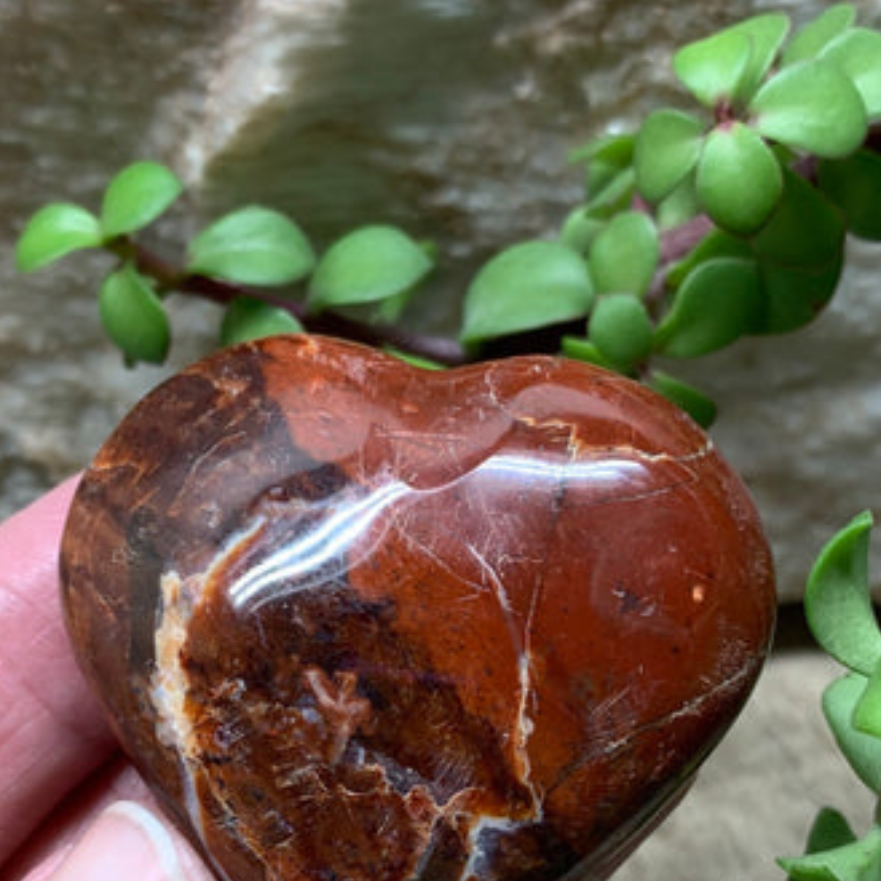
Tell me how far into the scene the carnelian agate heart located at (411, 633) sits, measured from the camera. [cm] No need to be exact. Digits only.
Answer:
15
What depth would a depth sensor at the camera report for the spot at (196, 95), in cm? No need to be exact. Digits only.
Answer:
22
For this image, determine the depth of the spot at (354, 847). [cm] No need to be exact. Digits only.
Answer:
15
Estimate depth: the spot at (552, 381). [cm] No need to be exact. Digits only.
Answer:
16
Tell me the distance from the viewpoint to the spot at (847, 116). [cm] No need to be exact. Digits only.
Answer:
16
